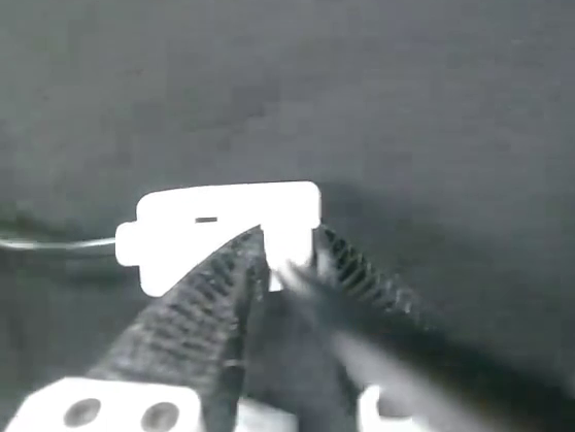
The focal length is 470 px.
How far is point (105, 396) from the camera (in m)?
0.073
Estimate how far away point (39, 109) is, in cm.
15.2
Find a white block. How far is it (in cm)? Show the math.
Position in the image: (223, 225)
Edges: (115, 253), (320, 208)
Apparent span = √((320 - 115)² + (253 - 208)²) = 210 px
Real span ≈ 5.9 cm
Distance from the camera = focal length × real span / apparent span = 470 × 5.9 / 210 = 13.2 cm
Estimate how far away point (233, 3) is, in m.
0.151
